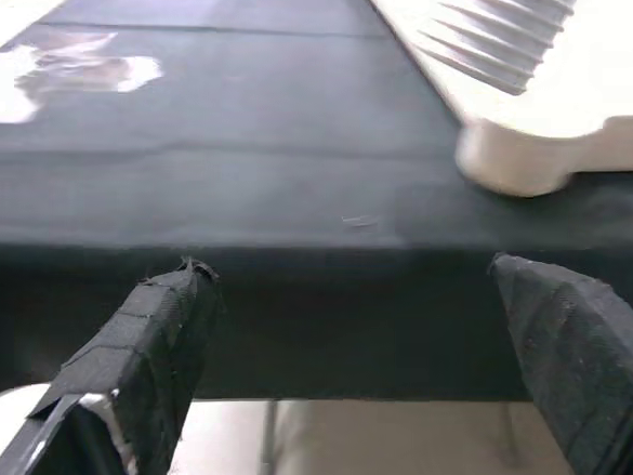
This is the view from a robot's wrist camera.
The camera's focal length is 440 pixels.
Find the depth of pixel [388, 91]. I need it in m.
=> 0.328 m
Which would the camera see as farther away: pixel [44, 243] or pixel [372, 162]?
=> pixel [372, 162]
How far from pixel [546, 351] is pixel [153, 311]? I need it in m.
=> 0.071 m
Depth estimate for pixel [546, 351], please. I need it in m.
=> 0.080 m
